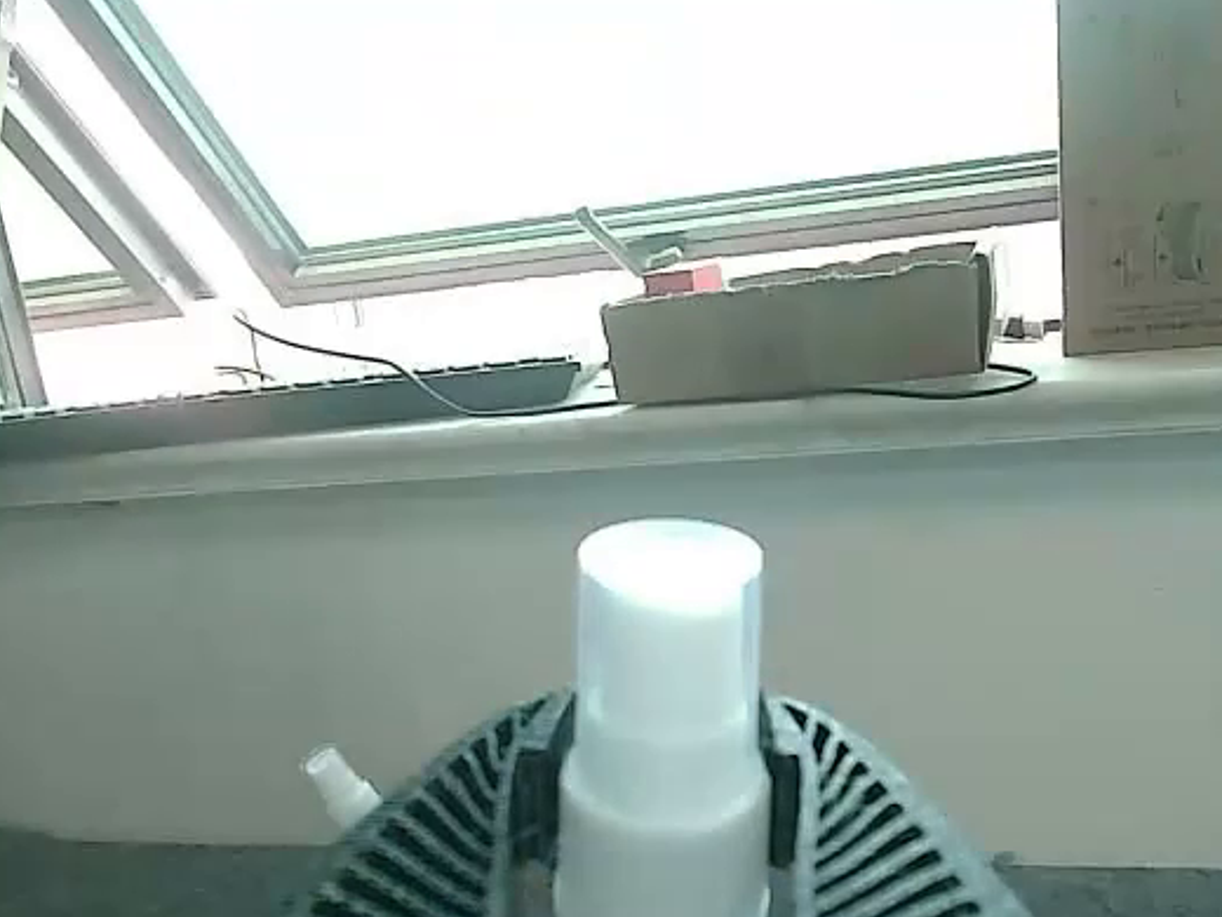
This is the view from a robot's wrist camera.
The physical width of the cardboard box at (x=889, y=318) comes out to 5.4 centimeters.
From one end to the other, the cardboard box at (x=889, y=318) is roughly 17.6 centimeters.
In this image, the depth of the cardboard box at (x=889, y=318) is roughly 46.3 centimeters.
